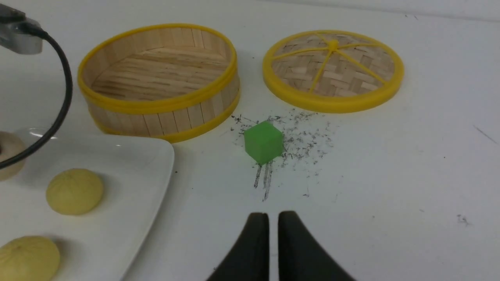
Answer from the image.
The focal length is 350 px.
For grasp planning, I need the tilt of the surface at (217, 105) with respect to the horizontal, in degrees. ~90°.
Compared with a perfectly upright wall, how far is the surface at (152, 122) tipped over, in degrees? ~2°.
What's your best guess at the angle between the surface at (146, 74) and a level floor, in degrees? ~3°.
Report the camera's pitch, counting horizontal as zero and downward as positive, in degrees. ~42°.
